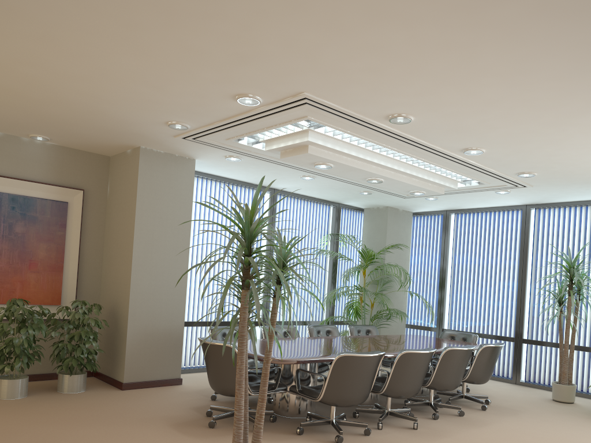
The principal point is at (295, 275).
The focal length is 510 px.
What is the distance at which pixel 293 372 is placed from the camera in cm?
555

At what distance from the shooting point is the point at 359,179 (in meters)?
6.56

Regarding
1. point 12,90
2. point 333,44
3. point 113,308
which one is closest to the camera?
point 333,44

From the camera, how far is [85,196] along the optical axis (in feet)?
22.4

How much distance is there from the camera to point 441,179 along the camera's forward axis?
6926mm

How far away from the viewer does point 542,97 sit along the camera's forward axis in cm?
397

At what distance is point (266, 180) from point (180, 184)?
5.45ft

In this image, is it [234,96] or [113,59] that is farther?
[234,96]

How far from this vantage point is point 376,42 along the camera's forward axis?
3.26 m

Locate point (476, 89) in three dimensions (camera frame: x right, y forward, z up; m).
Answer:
(1.39, 3.91, 1.43)

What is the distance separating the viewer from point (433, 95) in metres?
4.08

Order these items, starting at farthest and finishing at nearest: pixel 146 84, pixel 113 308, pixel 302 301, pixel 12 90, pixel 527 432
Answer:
pixel 302 301
pixel 113 308
pixel 527 432
pixel 12 90
pixel 146 84

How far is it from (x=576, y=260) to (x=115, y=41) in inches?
253

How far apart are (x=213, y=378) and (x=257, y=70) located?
9.39 ft

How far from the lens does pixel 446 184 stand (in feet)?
23.0

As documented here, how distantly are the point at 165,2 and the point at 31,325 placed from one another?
4.15 metres

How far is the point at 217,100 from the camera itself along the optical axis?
14.8ft

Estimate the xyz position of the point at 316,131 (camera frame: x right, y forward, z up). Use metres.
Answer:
(0.22, 5.24, 1.49)

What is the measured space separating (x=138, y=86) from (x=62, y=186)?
9.32 ft

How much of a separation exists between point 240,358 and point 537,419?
191 inches

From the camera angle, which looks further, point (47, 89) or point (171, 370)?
point (171, 370)

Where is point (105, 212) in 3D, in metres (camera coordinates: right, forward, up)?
(-2.62, 7.01, 0.87)

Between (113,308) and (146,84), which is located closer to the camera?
(146,84)
